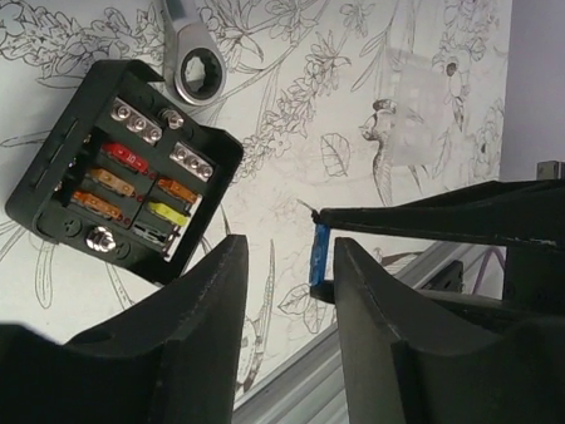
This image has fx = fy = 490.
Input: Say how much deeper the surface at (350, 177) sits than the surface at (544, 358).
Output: 15.1 inches
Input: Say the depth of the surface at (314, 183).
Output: 15.0 inches
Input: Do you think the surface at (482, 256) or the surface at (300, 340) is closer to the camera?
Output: The surface at (300, 340)
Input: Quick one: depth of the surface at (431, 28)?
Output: 18.2 inches
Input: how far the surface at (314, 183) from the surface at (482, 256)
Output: 15.9 inches
